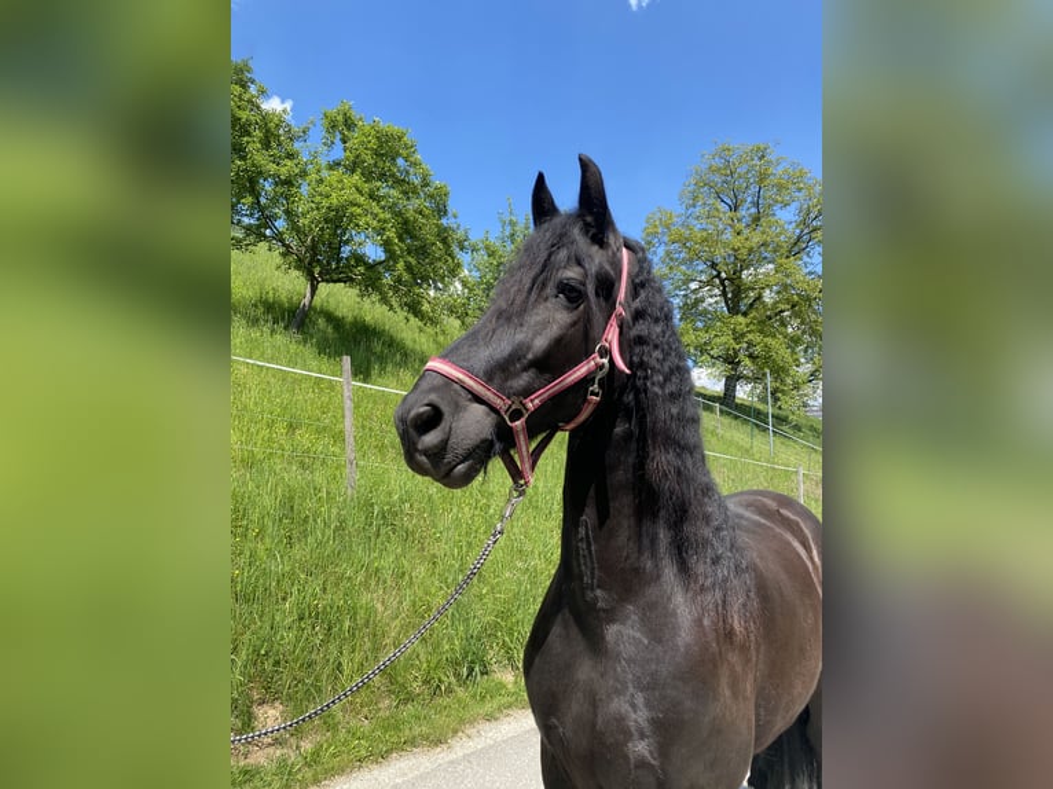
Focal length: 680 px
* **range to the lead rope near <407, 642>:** 161 cm
